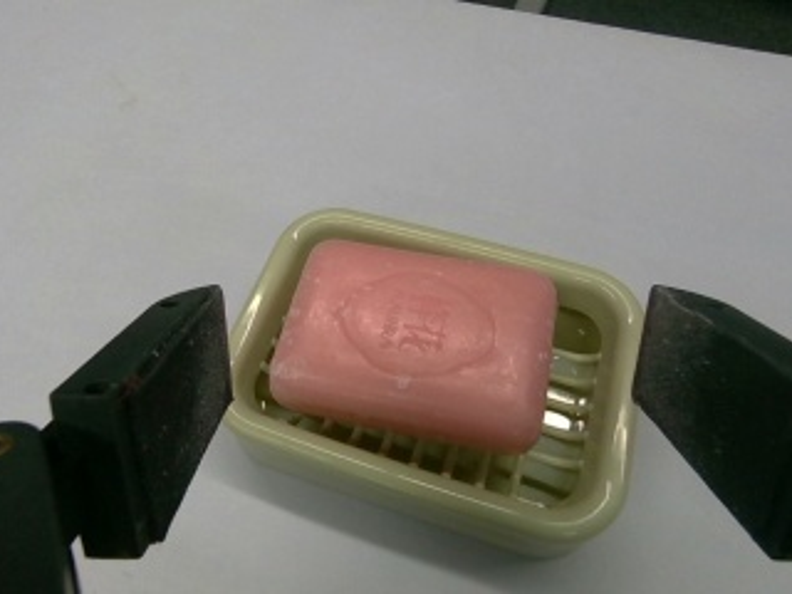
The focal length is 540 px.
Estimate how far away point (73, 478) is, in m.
0.067
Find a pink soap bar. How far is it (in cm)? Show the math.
Location: (414, 340)
Endpoints: (285, 315), (549, 368)
Span in pixels = √((549 − 285)² + (368 − 315)²) = 269 px
True span ≈ 7.6 cm
Distance = focal length × true span ÷ span in pixels = 540 × 7.6 ÷ 269 = 15.3 cm
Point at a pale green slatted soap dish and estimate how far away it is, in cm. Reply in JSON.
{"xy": [595, 483], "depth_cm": 14.4}
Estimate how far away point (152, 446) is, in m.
0.071
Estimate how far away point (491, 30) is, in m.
0.281
